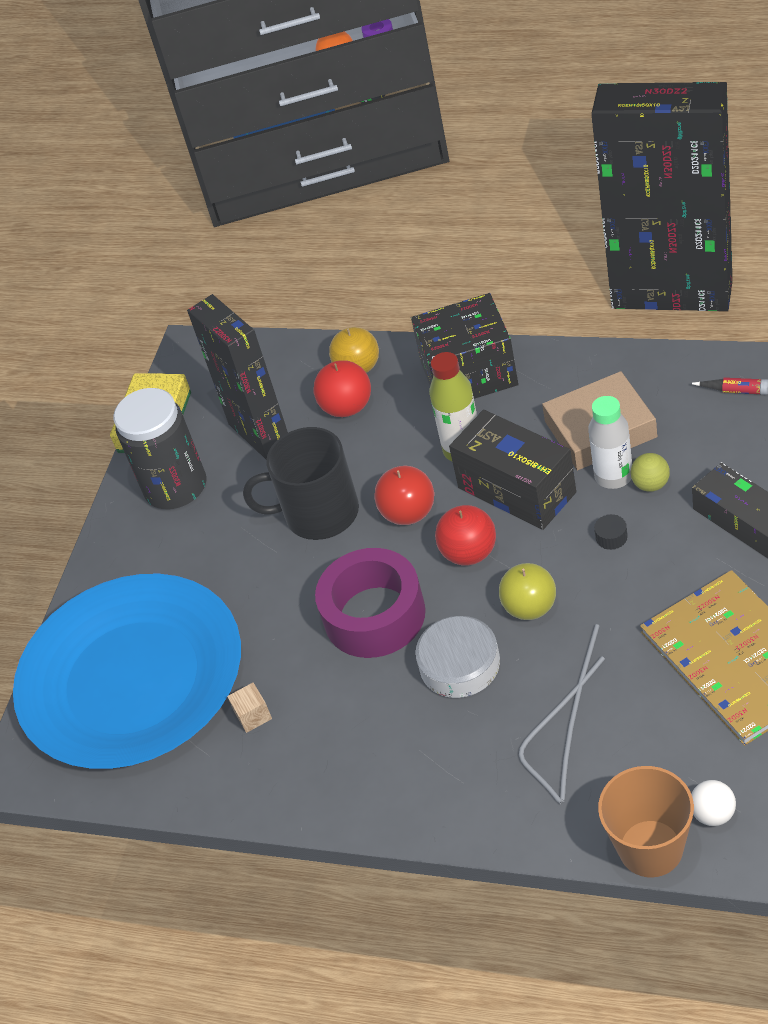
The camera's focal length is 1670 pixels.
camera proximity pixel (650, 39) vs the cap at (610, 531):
The cap at (610, 531).
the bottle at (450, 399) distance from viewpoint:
186 centimeters.
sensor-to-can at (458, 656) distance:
172 centimeters.
